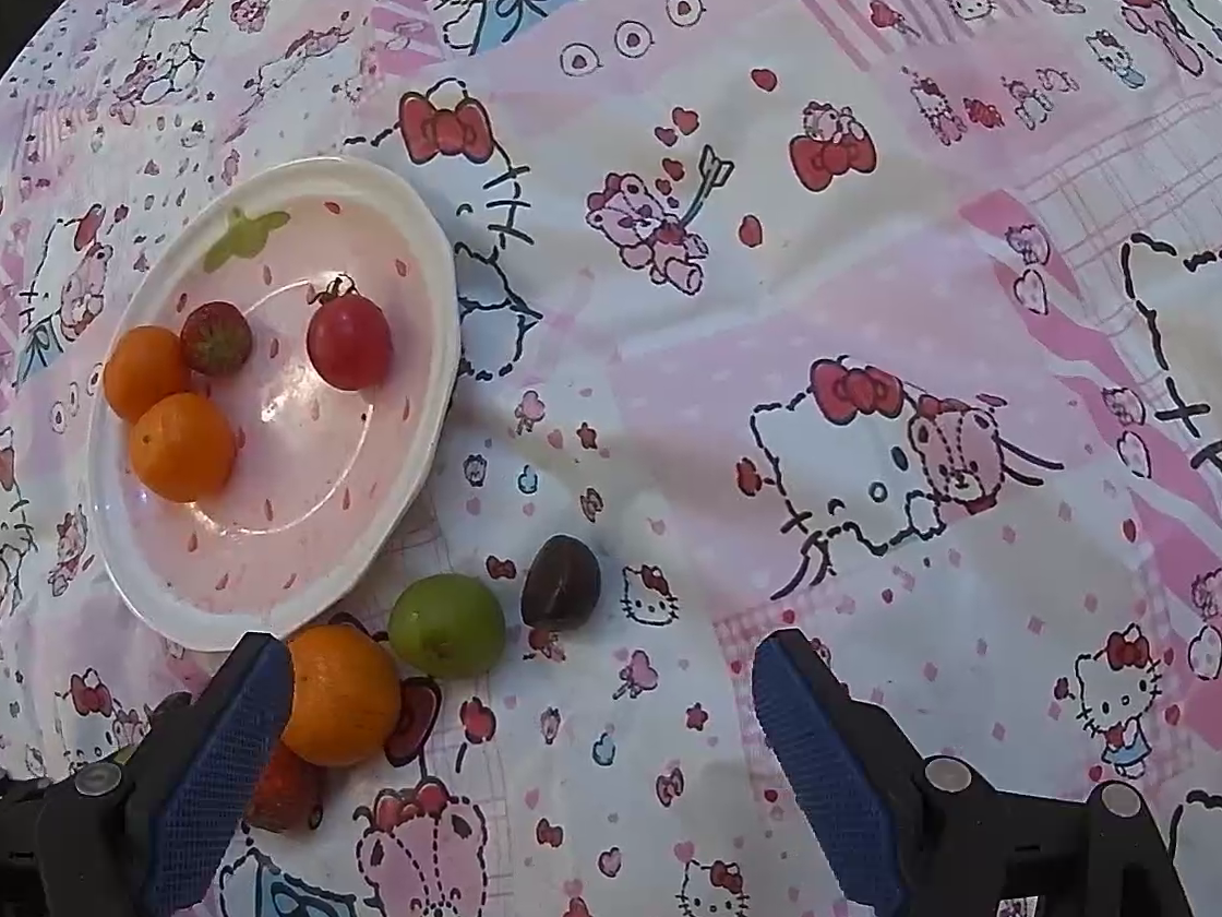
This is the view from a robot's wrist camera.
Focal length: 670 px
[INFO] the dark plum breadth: 21 millimetres.
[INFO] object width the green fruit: 34 millimetres.
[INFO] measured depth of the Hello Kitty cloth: 161 millimetres.
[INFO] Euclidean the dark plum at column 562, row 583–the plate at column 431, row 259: 116 millimetres.
